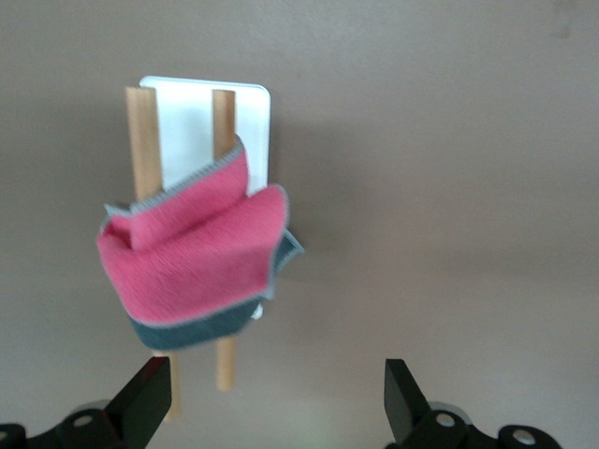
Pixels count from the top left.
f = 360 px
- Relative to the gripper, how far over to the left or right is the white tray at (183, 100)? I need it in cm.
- left 8.9 centimeters
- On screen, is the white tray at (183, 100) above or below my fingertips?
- above
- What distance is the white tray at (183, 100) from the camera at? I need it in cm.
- approx. 30.1 centimeters
